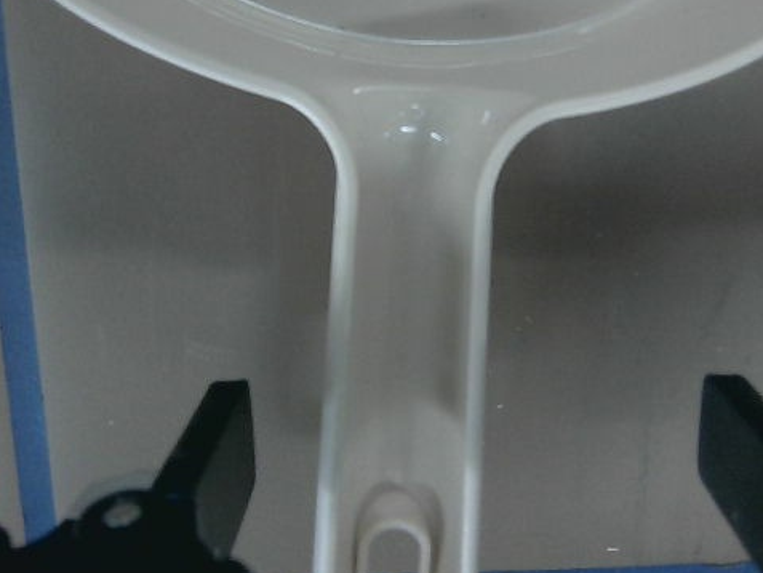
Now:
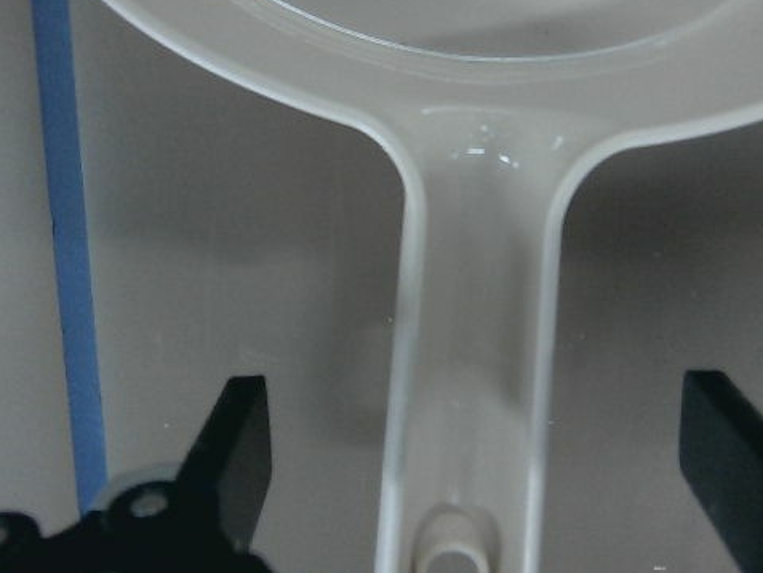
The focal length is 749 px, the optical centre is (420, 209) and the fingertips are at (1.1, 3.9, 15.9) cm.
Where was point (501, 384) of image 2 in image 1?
[439, 364]
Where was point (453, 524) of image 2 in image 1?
[394, 502]
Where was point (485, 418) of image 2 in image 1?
[423, 399]
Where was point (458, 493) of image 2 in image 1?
[399, 472]
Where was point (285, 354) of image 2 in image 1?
[231, 346]
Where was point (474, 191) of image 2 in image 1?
[406, 169]
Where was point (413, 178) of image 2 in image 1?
[344, 155]
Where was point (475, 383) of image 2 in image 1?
[412, 364]
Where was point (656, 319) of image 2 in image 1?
[600, 302]
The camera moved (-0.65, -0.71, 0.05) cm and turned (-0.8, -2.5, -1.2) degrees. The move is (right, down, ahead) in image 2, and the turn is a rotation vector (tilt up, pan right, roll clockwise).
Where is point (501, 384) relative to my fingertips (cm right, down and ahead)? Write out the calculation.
Same point in image 1: (439, 364)
Lens distortion: small
With the camera's turn undone = (439, 364) rotated by (0.8, 2.5, 1.2) degrees = (469, 354)
Disparity in x = 469 - 501 = -32 px
Pixels from centre = 469 - 420 = 49 px
Depth = (focal length × move right - pixels from centre × move ahead) / disparity = (749 × (-0.65) - 49 × 0.05) / (-32) = (-486.85 - 2.45) / (-32) = -489.3 / (-32) = 15.3 cm
Right of the camera = (x - centre x) × depth / focal length = (501 - 420) × 15.3 / 749 = 1.7 cm
Down from the camera = (y - centre y) × depth / focal length = (384 - 209) × 15.3 / 749 = 3.6 cm
Offset = (right, down, depth) - fingertips = (1.7, 3.6, 15.3) - (1.1, 3.9, 15.9) = (0.6, -0.3, -0.6) cm
Between the fingers? yes
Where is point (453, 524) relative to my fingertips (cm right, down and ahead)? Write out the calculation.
Same point in image 1: (394, 502)
Lens distortion: small
With the camera's turn undone = (394, 502) rotated by (0.8, 2.5, 1.2) degrees = (421, 490)
Disparity in y = 490 - 524 = -34 px
Pixels from centre = 490 - 209 = 281 px
Depth = (focal length × move down - pixels from centre × move ahead) / disparity = (749 × (-0.71) - 281 × 0.05) / (-34) = (-531.79 - 14.05) / (-34) = -545.84 / (-34) = 16.1 cm
Right of the camera = (x - centre x) × depth / focal length = (453 - 420) × 16.1 / 749 = 0.7 cm
Down from the camera = (y - centre y) × depth / focal length = (524 - 209) × 16.1 / 749 = 6.8 cm
Offset = (right, down, depth) - fingertips = (0.7, 6.8, 16.1) - (1.1, 3.9, 15.9) = (-0.4, 2.9, 0.2) cm
Between the fingers? no
